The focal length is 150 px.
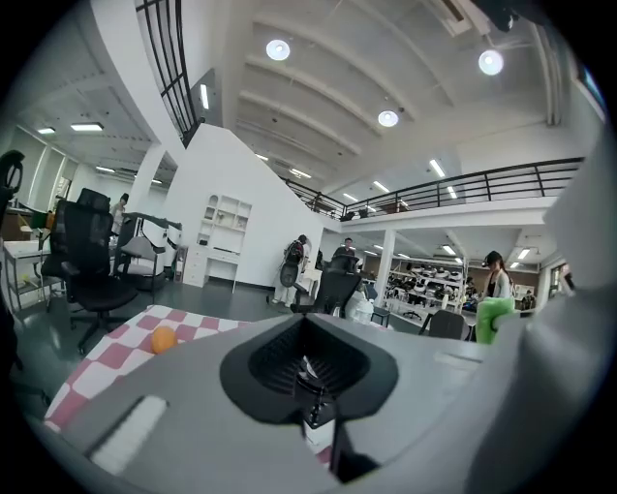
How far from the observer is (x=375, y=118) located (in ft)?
12.939

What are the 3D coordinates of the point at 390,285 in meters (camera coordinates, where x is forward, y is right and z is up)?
(3.771, 2.329, -1.089)

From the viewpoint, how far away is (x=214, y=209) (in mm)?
2700

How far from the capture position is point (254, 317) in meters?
1.985

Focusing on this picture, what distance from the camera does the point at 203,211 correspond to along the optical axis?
2.578 metres

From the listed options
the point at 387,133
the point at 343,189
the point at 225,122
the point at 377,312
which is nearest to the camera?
the point at 377,312

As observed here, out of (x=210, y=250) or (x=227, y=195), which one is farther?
(x=227, y=195)

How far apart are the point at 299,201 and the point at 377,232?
2901mm

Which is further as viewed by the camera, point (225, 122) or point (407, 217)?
point (225, 122)

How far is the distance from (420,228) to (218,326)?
423.8 centimetres

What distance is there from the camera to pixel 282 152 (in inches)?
258.14

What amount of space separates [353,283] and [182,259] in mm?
2790

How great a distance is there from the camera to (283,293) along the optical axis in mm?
2892

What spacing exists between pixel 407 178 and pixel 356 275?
6.667m

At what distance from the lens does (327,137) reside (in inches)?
201.87

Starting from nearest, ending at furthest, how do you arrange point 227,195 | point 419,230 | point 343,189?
1. point 227,195
2. point 419,230
3. point 343,189

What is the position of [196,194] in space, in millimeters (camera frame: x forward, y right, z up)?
(2534, -2394, 1125)

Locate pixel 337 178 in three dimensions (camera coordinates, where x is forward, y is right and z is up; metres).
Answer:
(7.248, 1.558, 3.629)

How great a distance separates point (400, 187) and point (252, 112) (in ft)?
24.619

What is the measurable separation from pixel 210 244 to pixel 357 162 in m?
6.696

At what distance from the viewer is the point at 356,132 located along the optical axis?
4785mm

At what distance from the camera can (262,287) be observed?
329.8cm

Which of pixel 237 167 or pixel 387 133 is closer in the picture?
pixel 237 167
